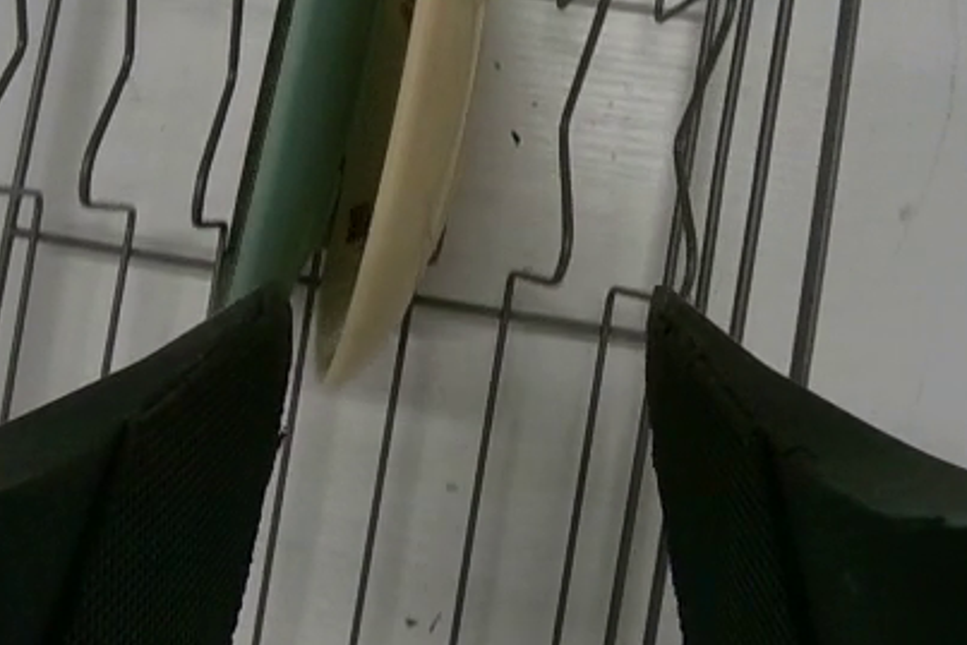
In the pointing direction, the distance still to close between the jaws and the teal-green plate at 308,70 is 2 inches.
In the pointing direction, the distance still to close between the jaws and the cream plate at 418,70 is 2 inches.
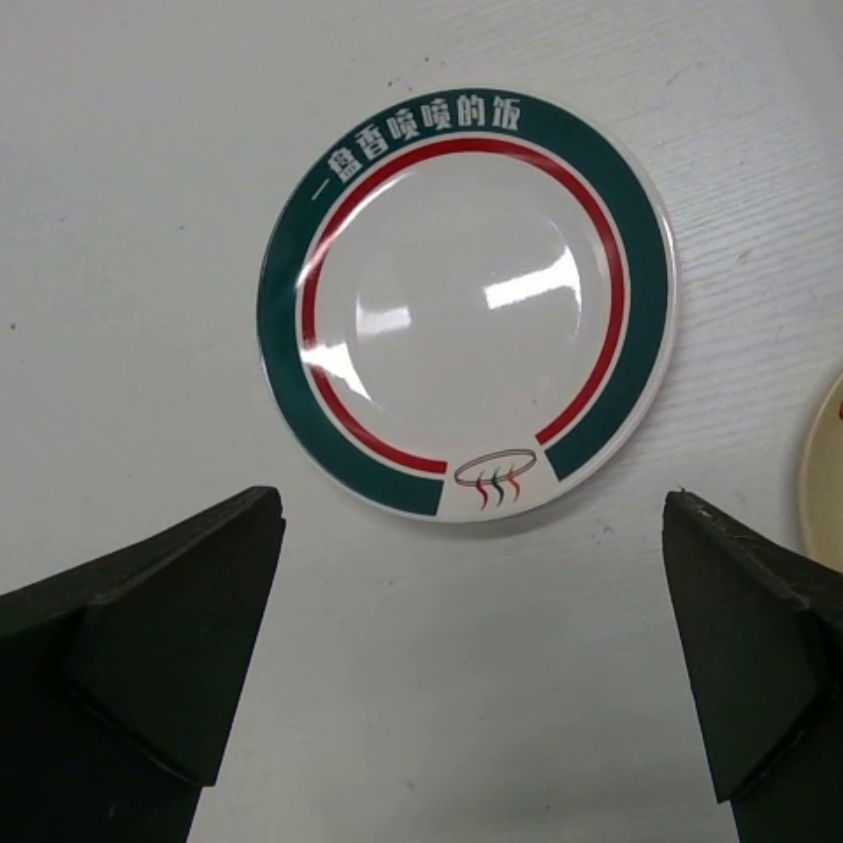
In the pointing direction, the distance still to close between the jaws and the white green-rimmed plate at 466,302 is 6 inches.
